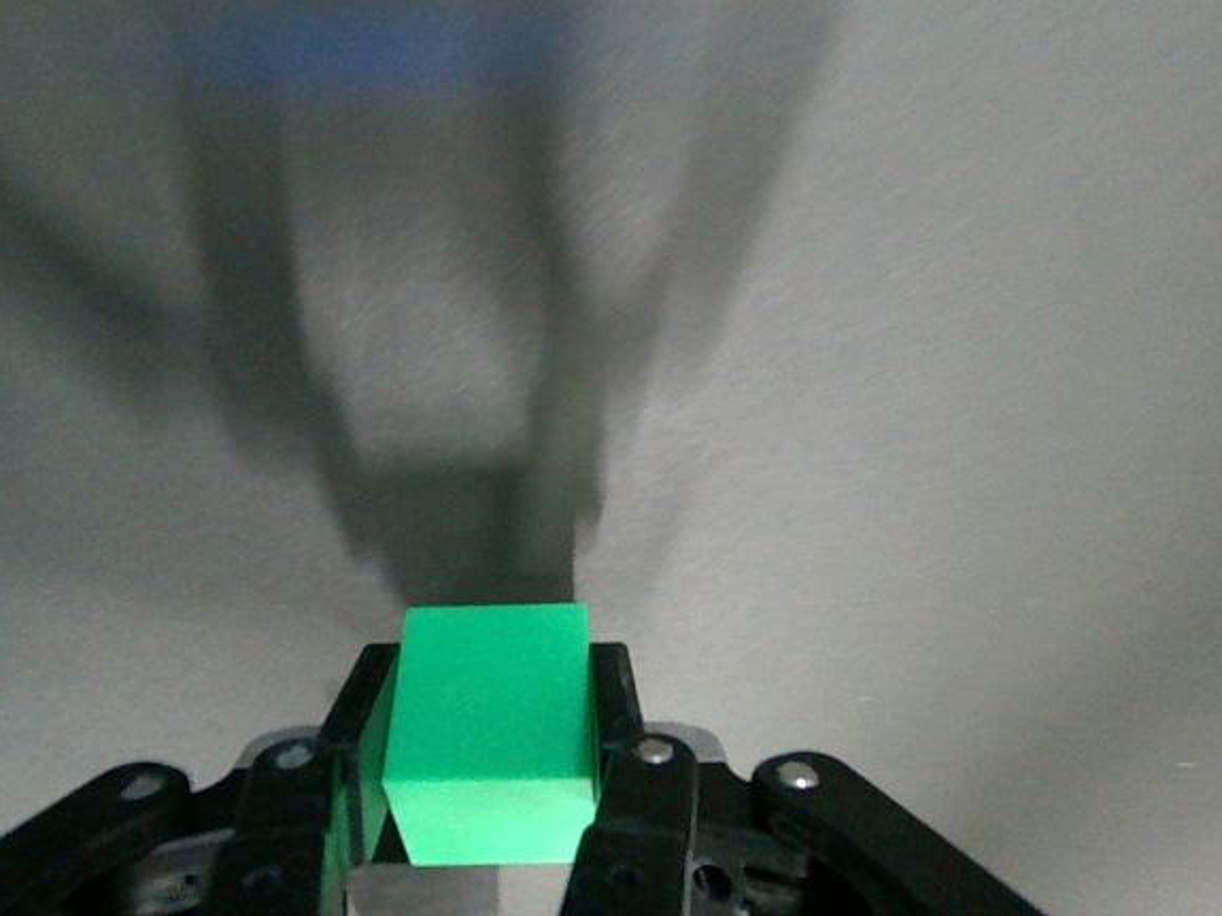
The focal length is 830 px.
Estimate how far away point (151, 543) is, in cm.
16.5
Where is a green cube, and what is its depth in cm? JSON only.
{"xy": [487, 778], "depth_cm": 12.5}
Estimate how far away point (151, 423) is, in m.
0.146
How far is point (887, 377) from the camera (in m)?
0.146
